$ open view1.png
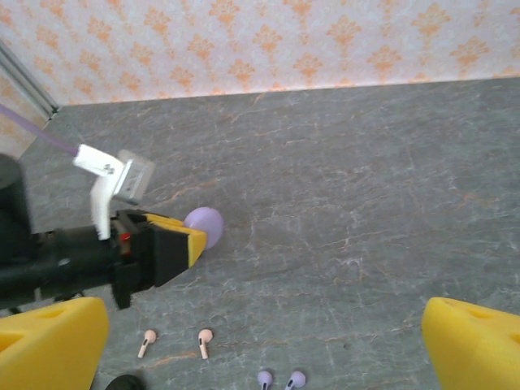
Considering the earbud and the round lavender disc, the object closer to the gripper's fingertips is the round lavender disc.
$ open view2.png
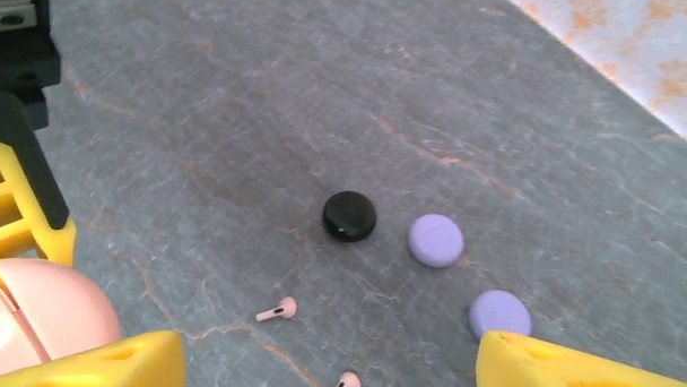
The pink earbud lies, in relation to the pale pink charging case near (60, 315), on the right side of it in the image.
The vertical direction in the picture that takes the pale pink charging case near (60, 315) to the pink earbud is down.
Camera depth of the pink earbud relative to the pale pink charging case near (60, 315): farther.
